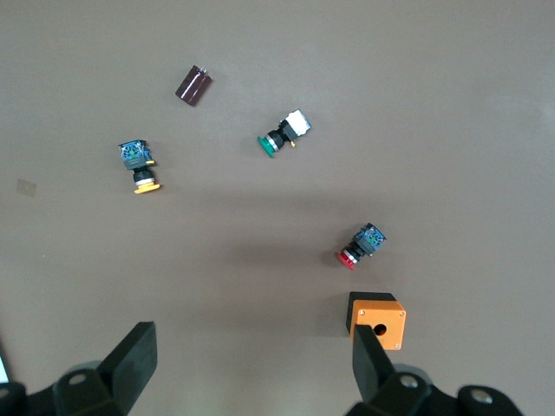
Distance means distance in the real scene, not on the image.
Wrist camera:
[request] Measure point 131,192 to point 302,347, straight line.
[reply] 0.400m.
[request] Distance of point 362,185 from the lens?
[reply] 0.546m.
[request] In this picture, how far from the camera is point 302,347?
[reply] 0.605m.
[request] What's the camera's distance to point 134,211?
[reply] 0.548m.
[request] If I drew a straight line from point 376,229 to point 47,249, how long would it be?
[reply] 0.547m.
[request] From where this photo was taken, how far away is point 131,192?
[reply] 0.541m.
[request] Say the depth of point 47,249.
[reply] 0.558m.
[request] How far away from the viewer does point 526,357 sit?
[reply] 0.617m.
